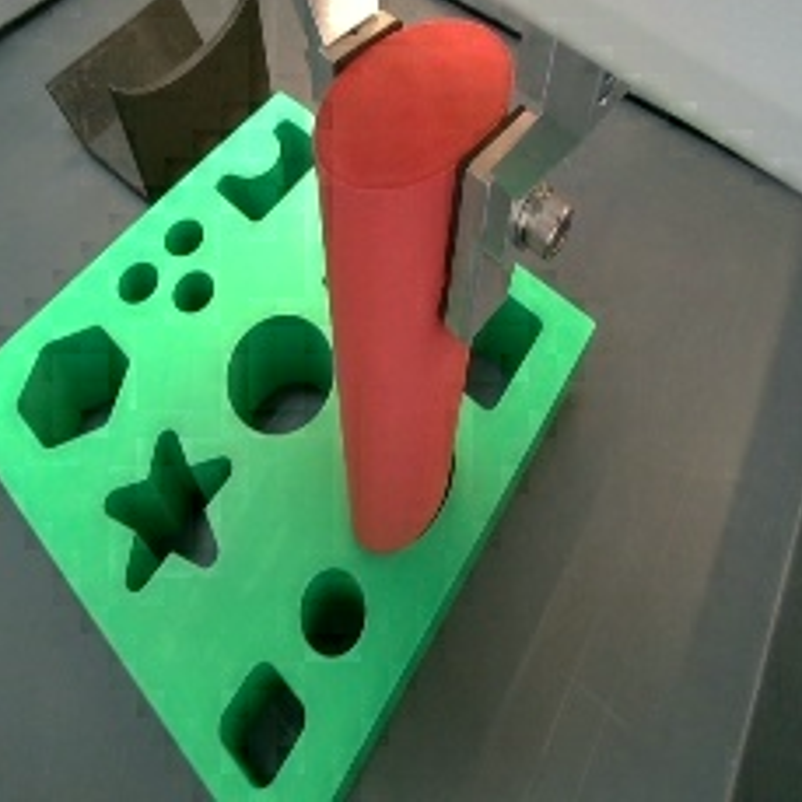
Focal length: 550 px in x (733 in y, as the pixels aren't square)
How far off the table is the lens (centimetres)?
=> The camera is at 27.4 cm.
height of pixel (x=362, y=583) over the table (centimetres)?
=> Its height is 4.9 cm.
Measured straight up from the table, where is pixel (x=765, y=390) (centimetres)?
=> It's 0.0 cm up.
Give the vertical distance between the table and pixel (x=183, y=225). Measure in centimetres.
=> Its height is 4.6 cm.
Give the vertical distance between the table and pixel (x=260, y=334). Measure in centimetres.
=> It's 4.2 cm up.
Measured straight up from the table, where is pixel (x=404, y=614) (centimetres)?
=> Its height is 4.9 cm.
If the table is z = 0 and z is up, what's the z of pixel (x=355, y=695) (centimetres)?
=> It's 4.9 cm up.
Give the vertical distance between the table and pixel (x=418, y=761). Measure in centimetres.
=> It's 0.0 cm up.
